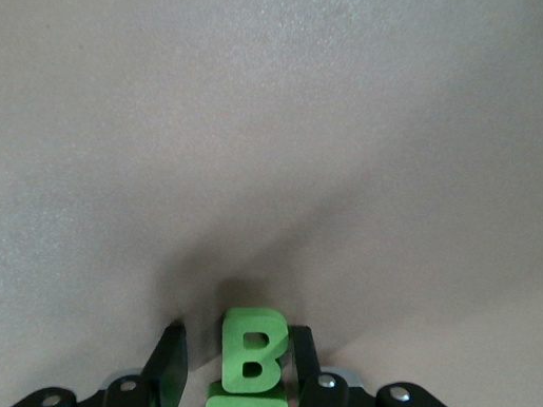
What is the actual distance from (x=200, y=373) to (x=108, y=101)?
109 millimetres

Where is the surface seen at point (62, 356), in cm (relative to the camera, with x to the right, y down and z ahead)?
(-8.1, 5.9, 15.6)

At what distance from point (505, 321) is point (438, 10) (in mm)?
124

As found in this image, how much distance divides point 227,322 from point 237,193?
4.7 cm

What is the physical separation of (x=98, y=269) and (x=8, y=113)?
0.206 feet

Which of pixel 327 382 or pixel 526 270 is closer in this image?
pixel 327 382

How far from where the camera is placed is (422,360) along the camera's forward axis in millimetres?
168

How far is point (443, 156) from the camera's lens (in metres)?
0.153

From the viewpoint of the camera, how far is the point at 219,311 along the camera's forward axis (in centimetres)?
15.7

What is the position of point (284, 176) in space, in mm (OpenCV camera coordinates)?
(5, -10, 149)

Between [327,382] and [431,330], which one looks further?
[431,330]

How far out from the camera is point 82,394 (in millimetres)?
159

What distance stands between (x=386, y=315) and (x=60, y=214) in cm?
12.9

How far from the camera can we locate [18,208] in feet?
0.471

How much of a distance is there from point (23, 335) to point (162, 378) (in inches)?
2.65

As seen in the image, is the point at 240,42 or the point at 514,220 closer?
the point at 240,42

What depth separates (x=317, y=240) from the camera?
155mm

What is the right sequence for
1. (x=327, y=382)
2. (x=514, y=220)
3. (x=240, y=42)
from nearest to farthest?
1. (x=327, y=382)
2. (x=240, y=42)
3. (x=514, y=220)

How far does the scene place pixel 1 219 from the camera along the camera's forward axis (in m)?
0.144

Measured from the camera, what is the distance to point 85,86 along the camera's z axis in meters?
0.138

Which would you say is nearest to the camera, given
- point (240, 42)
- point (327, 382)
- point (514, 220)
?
point (327, 382)

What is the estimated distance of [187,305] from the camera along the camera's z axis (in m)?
0.155

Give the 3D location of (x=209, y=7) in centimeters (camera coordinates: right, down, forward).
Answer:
(-2.1, -6.6, 13.6)
